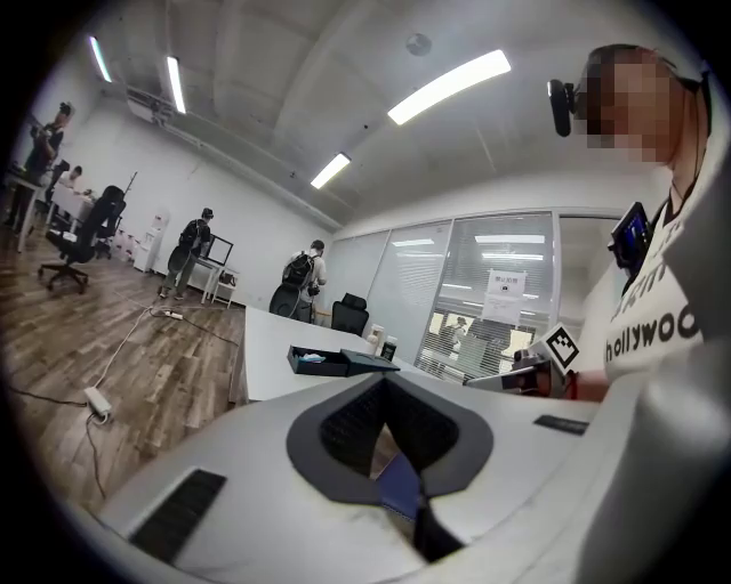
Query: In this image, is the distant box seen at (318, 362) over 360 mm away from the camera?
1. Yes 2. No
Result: 1
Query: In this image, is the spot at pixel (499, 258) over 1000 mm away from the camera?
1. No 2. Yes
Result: 2
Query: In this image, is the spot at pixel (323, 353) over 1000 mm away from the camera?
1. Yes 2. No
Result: 2
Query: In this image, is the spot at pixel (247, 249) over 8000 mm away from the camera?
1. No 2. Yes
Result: 1
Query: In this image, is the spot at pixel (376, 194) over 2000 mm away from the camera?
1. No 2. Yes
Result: 2
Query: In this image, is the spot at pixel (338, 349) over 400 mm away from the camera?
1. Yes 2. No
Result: 1
